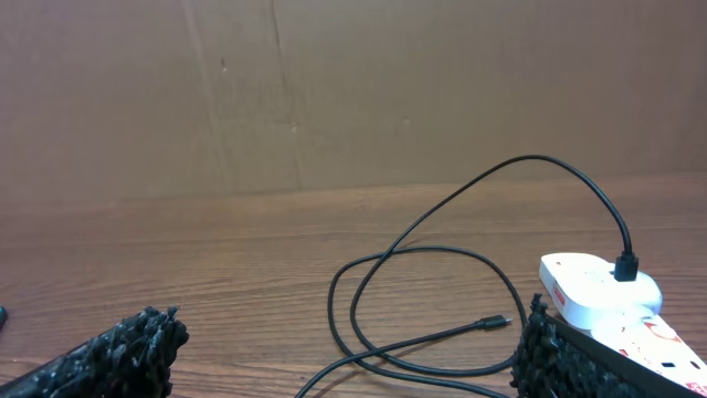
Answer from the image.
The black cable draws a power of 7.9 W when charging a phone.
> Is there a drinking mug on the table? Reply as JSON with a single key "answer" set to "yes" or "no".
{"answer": "no"}
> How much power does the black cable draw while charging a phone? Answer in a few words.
7.9 W
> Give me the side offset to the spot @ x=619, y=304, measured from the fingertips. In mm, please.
202 mm to the right
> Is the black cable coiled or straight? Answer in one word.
Coiled
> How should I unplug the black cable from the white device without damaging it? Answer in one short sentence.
Grip the plug itself and pull it straight out, rather than tugging on the cord.
